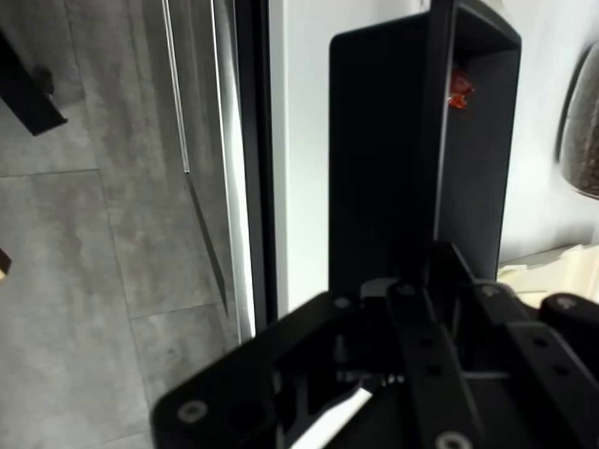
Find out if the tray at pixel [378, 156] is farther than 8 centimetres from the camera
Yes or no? yes
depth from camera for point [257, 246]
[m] about 0.461 metres
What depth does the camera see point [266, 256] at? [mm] about 475 millimetres
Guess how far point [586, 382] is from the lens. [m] about 0.080 metres
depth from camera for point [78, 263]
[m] about 1.280 metres
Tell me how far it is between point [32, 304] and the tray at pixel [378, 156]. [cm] about 136.1 centimetres
